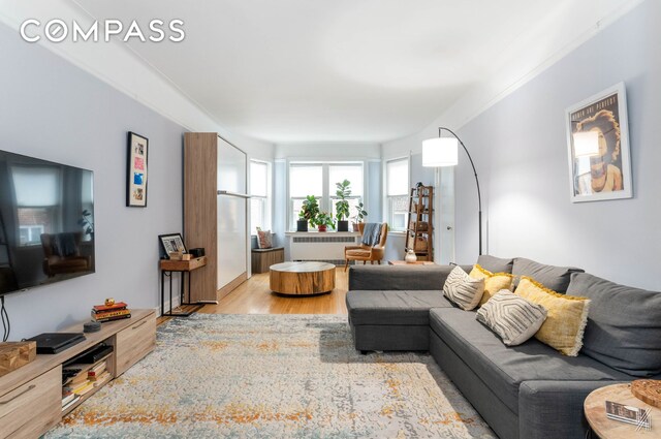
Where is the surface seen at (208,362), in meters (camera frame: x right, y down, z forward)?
(-0.96, 1.11, 2.71)

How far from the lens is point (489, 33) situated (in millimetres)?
2959

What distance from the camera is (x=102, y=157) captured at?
118 inches

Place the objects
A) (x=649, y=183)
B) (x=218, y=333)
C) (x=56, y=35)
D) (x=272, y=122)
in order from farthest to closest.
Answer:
(x=272, y=122) → (x=218, y=333) → (x=56, y=35) → (x=649, y=183)

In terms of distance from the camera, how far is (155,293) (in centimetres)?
390

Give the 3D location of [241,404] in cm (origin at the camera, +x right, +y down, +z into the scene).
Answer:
(-54, 112, 211)

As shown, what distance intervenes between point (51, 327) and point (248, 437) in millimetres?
1658

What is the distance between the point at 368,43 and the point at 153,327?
313cm

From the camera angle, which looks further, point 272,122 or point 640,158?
point 272,122

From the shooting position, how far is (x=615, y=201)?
2088 mm

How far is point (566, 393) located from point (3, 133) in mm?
3217

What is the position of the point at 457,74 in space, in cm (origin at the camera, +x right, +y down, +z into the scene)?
(140, -160, 385)

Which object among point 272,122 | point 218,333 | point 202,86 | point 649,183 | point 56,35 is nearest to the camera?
point 649,183

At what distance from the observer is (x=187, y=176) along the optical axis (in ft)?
14.9

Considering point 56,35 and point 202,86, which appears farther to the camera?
point 202,86

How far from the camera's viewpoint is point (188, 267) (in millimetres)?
3967

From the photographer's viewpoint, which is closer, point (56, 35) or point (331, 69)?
point (56, 35)

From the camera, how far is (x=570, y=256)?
250cm

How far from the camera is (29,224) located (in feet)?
6.74

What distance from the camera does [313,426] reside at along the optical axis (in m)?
1.88

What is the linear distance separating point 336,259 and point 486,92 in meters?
4.45

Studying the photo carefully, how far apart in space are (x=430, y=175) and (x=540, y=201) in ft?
10.4

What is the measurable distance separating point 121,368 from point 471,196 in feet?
12.8
